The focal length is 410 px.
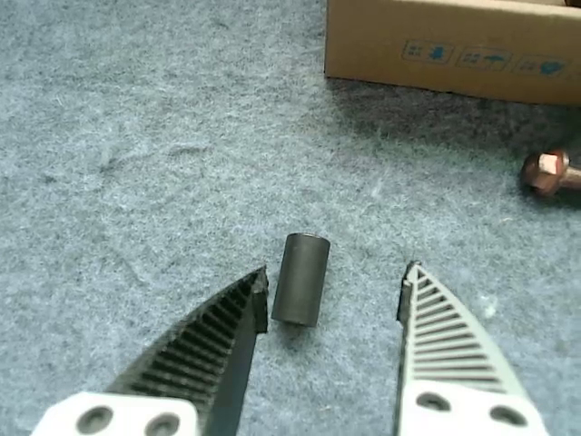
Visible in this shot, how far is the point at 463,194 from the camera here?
17.5 centimetres

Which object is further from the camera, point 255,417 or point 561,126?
point 561,126

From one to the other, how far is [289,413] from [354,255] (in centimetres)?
6.6

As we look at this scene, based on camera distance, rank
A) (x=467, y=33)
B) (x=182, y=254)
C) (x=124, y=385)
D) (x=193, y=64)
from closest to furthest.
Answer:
(x=124, y=385) < (x=467, y=33) < (x=182, y=254) < (x=193, y=64)

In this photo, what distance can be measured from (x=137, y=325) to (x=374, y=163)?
121 millimetres

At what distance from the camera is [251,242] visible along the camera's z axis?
174 millimetres

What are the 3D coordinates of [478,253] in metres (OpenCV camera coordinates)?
(0.077, 0.015, 0.168)

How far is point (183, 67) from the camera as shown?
0.20 m

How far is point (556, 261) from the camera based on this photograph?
0.17 meters

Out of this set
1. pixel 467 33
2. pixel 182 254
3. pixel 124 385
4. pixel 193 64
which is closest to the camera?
pixel 124 385

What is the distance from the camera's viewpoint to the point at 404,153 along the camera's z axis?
0.18 meters

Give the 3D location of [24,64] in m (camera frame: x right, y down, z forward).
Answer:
(-0.135, -0.078, 0.209)

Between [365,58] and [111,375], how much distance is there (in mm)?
167

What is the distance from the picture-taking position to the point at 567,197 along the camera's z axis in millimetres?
172

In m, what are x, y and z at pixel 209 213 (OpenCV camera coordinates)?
(-0.035, -0.002, 0.179)

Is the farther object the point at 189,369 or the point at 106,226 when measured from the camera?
the point at 106,226

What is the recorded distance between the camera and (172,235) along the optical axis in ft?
0.58

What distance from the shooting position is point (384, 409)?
15.3 cm

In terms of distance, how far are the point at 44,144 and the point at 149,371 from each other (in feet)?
0.50

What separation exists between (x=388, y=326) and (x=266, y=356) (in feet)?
0.16

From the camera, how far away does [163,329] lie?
16.6cm

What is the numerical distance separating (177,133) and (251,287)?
0.10 m

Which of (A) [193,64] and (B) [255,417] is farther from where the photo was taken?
(A) [193,64]
